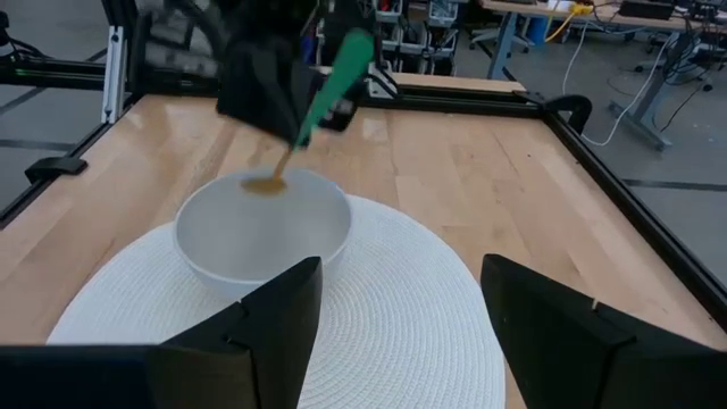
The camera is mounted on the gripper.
Question: Find the bowl. Give the pixel, then the depth in centimeters.
Answer: (261, 232), 36.5 centimeters

